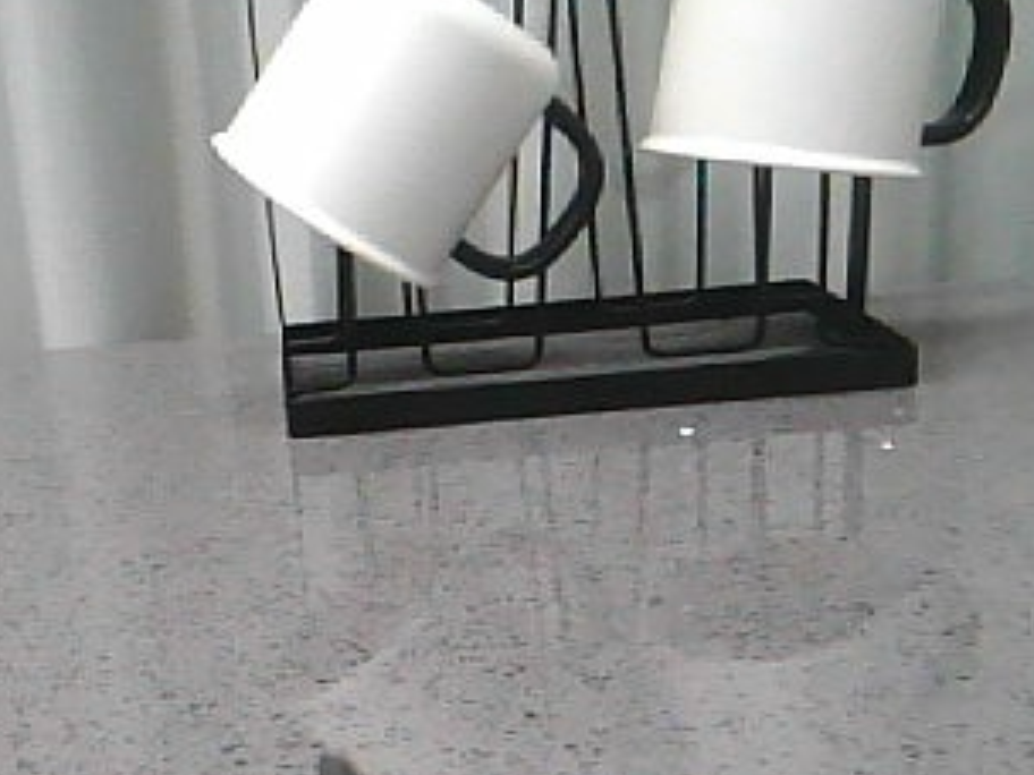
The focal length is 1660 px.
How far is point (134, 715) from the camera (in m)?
0.40
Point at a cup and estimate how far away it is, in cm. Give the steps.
Location: (406, 90)
Edge pixels: (353, 249), (505, 20)
Size in the image = sqrt((505 - 353)**2 + (249 - 20)**2) = 275 px
Real size ~ 8.7 cm
Distance = focal length * real size / size in the image = 1660 * 8.7 / 275 = 52.5 cm
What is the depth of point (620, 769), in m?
0.35
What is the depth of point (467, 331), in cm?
71.7
